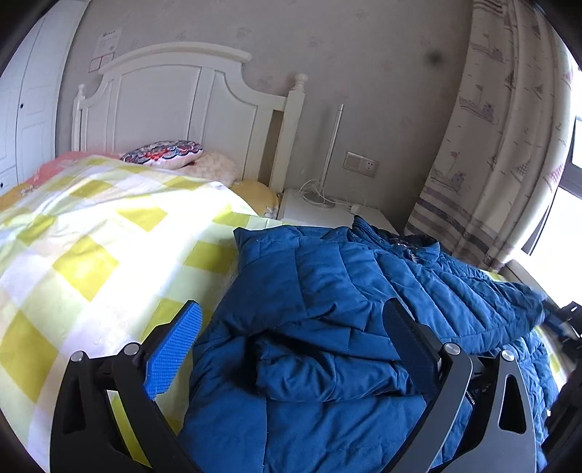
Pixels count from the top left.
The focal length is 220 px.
In camera coordinates, pixel (x=174, y=352) has a depth of 7.7cm.
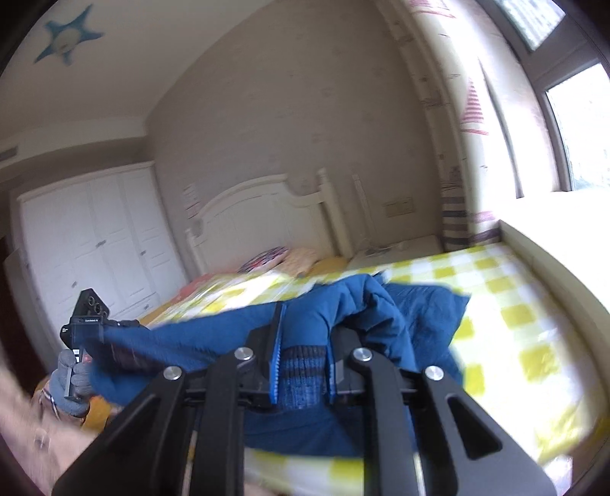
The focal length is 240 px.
In camera coordinates, pixel (x=323, y=250) has a depth of 158.3cm.
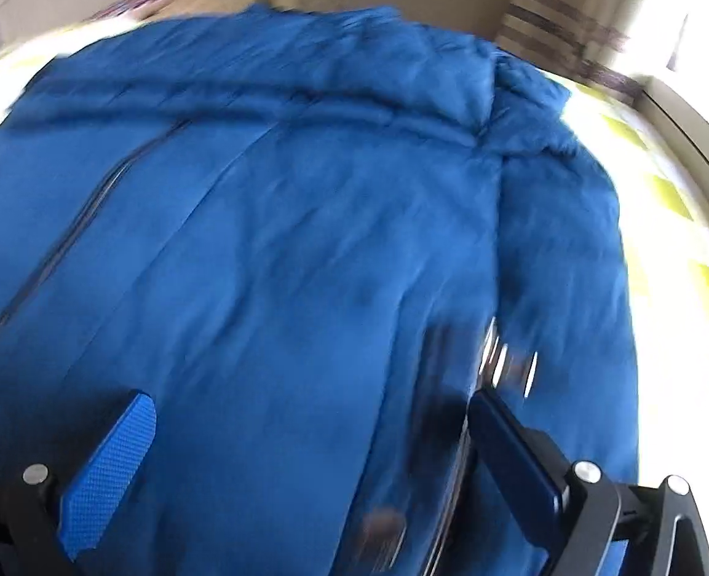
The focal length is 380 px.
In camera coordinates, pixel (x=337, y=194) has a depth of 17.8cm.
